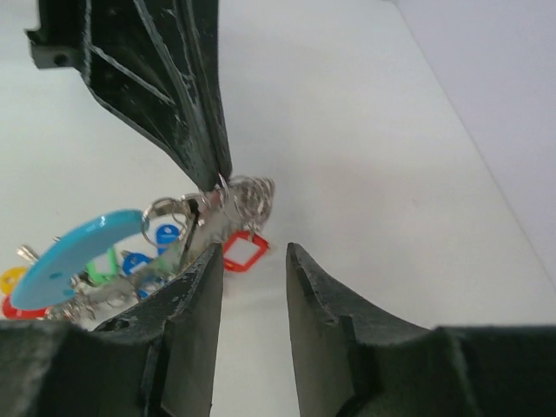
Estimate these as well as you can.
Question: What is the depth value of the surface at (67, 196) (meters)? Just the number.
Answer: 0.315

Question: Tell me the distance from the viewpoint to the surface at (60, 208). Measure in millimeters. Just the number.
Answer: 307

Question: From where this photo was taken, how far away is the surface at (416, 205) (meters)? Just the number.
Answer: 0.484

